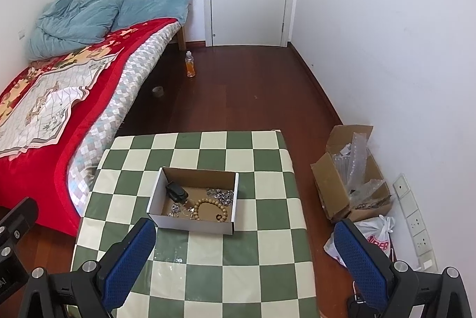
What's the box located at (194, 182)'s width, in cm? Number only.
14.0

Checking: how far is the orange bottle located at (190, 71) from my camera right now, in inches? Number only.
67.5

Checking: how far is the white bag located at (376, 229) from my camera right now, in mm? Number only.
700

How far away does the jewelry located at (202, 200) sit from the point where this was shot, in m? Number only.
0.500

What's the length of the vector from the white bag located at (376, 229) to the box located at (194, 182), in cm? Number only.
70.8

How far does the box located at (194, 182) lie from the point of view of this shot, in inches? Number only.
20.0

